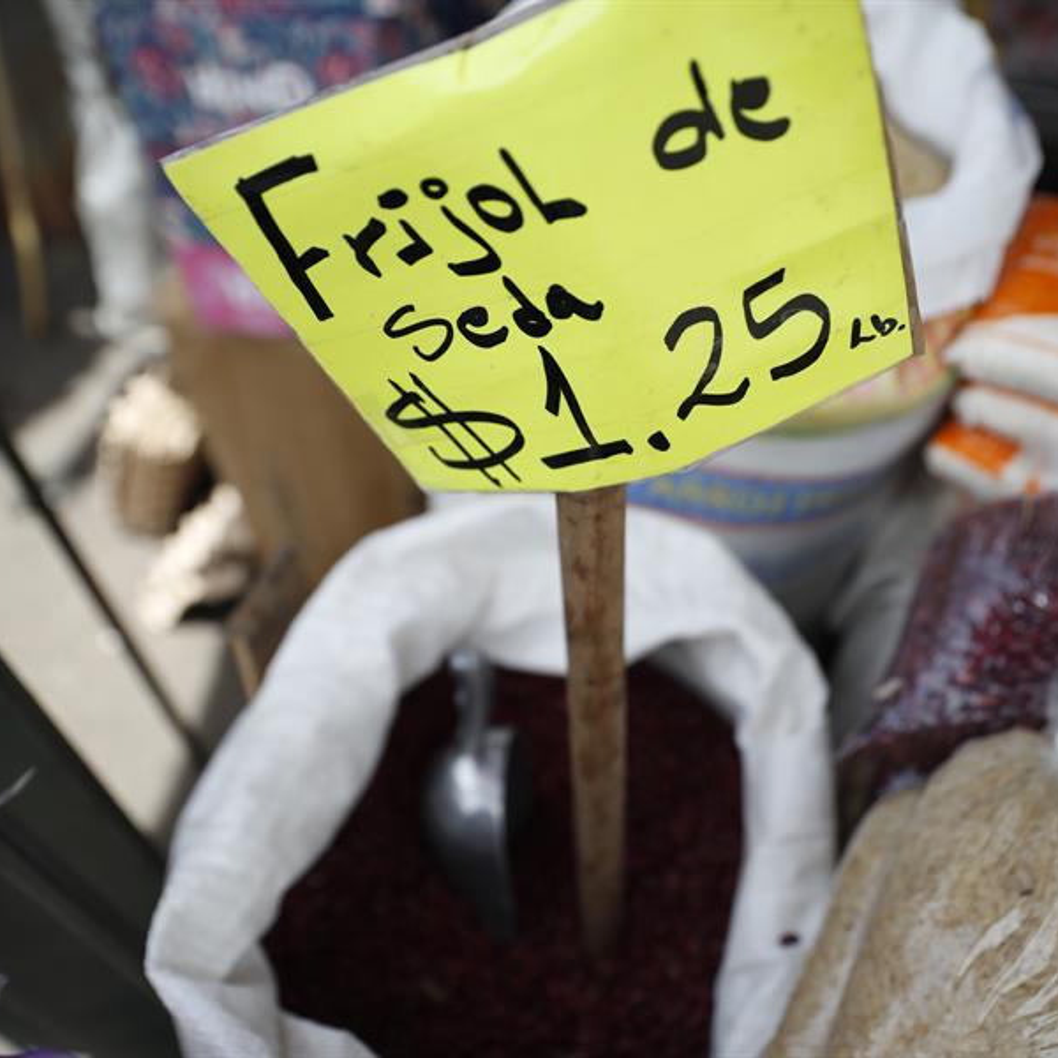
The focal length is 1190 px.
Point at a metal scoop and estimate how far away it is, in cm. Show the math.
Position in the image: (476, 799)
Endpoints: (469, 651), (494, 937)
Size in the image = √((494 - 469)² + (937 - 651)²) = 287 px
True size ≈ 16.7 cm
Distance from the camera = focal length × true size / size in the image = 1190 × 16.7 / 287 = 69.2 cm
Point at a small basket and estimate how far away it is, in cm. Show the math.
Position in the image: (150, 455)
Endpoints: (150, 372), (150, 535)
Size in the image = 535 - 372 = 163 px
True size ≈ 19.3 cm
Distance from the camera = focal length × true size / size in the image = 1190 × 19.3 / 163 = 140.9 cm
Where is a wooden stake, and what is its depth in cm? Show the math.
Position in the image: (596, 697)
Endpoints: (593, 492), (603, 954)
Size in the image = √((603 - 593)² + (954 - 492)²) = 462 px
True size ≈ 21.4 cm
Distance from the camera = focal length × true size / size in the image = 1190 × 21.4 / 462 = 55.1 cm
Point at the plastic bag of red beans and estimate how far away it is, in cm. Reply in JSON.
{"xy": [1032, 635], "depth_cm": 65.1}
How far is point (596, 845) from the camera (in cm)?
62.8
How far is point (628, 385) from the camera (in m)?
0.431
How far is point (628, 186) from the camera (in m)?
0.394
